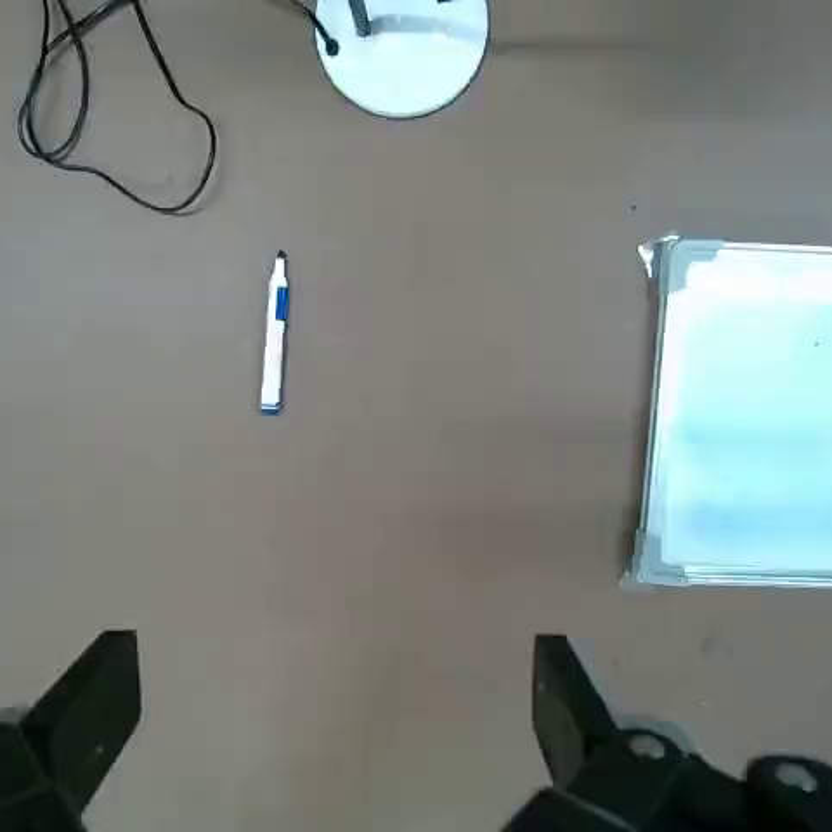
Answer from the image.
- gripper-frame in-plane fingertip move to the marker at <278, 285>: Left 8.0 centimetres / up 11.5 centimetres
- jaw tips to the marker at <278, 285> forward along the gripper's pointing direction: 42.2 centimetres
